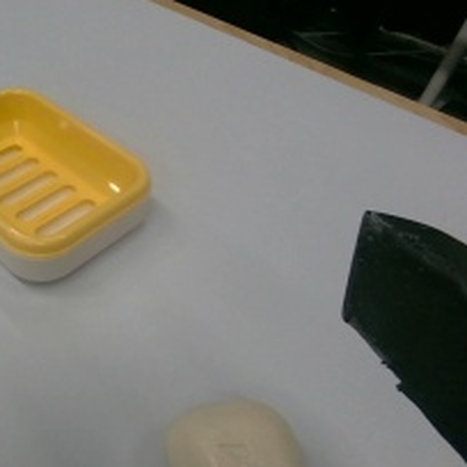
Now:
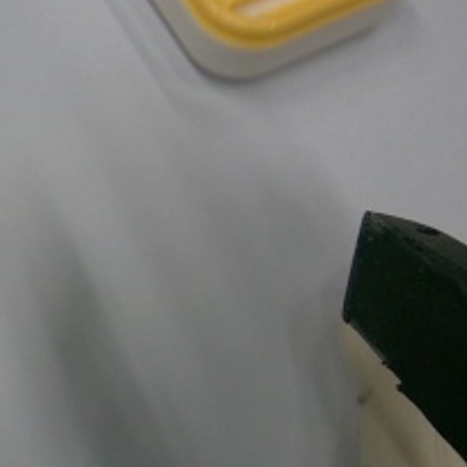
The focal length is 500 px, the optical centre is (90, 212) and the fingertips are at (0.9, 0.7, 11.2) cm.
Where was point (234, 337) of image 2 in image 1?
out of view
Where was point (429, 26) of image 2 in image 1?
[179, 216]
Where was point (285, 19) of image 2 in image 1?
[74, 229]
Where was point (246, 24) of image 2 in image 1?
[48, 239]
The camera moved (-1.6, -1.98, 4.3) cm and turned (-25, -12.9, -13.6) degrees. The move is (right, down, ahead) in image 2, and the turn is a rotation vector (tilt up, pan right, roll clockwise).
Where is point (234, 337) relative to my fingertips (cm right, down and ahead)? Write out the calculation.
In image 1: out of view, so can't triangulate
Depth ~ 17.3 cm
Right of the camera = (x - centre x) * depth / focal length = (234 - 90) * 17.3 / 500 = 5.0 cm
Down from the camera = (y - centre y) * depth / focal length = (337 - 212) * 17.3 / 500 = 4.3 cm
From the fingertips = (right, down, depth) - fingertips = (5.0, 4.3, 17.3) - (0.9, 0.7, 11.2) = (4.1, 3.6, 6.1) cm
Between the fingers? no
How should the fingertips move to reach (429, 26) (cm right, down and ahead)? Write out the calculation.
In image 1: (179, 216)
Lens distortion: small
With the camera's turn undone = (179, 216) rotated by (25, 12.9, 13.6) degrees = (342, 18)
Disparity in x = 342 - 429 = -87 px
Pixels from centre = 342 - 90 = 252 px
Depth = (focal length * move right - pixels from centre * move ahead) / disparity = (500 * (-1.6) - 252 * 4.3) / (-87) = (-800 - 1083.6) / (-87) = -1883.6 / (-87) = 21.7 cm
Right of the camera ~ 14.9 cm
Down from the camera ~ -8.1 cm
From the fingertips = (right, down, depth) - fingertips = (14.9, -8.1, 21.7) - (0.9, 0.7, 11.2) = (14.0, -8.8, 10.5) cm
Between the fingers? no
